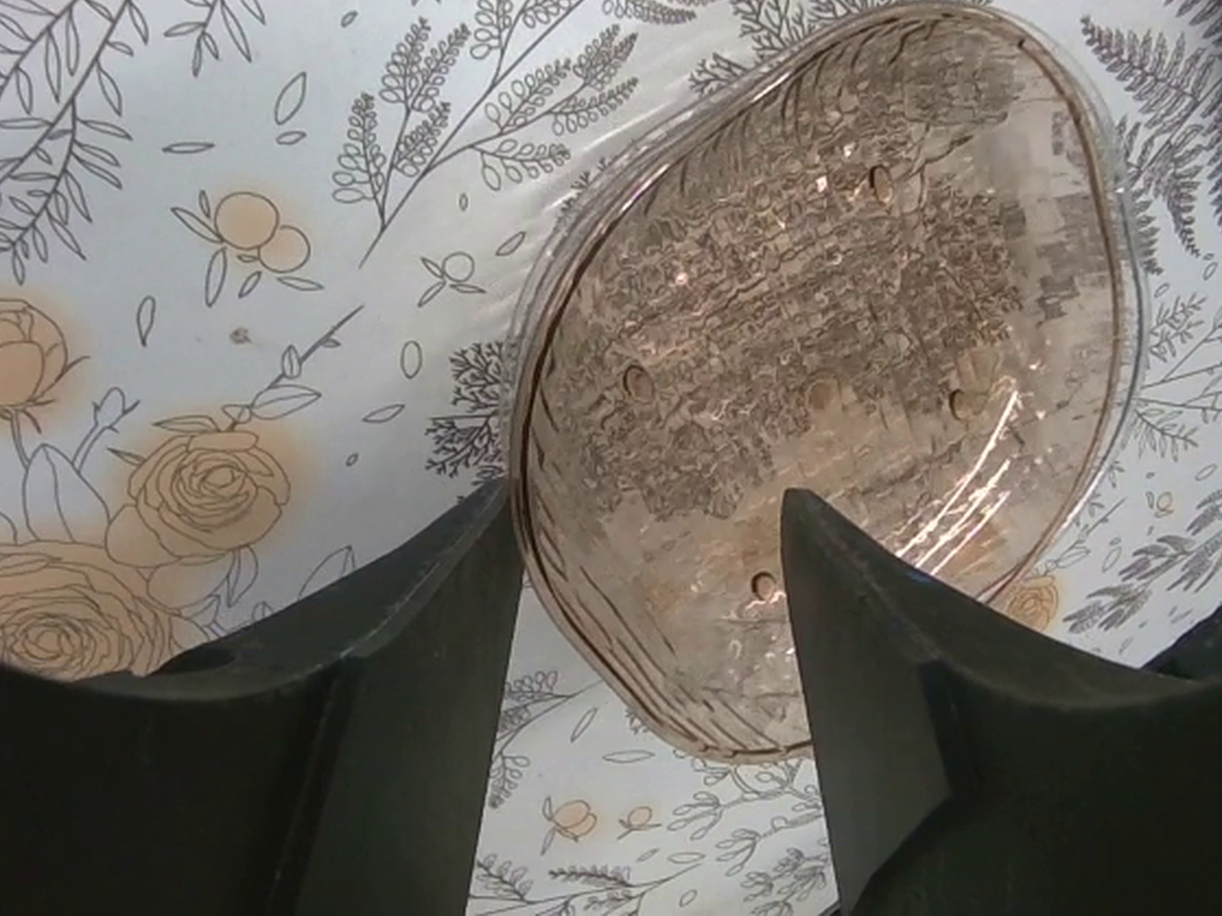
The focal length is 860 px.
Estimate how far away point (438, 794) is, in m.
0.09
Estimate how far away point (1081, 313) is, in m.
0.21
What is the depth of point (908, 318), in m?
0.20
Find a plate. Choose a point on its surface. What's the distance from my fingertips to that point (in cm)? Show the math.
Where the fingertips would meet: pixel (650, 503), depth ≈ 14.9 cm
Plate: pixel (851, 304), depth ≈ 19.1 cm
Ahead = object depth − fingertip depth = 19.1 − 14.9 = 4.2 cm
Right of the fingertips ≈ 4.4 cm
Down from the fingertips ≈ -3.9 cm
Total distance = √(ahead² + right² + down²) = √(4.2² + 4.4² + (-3.9)²) = 7.2 cm
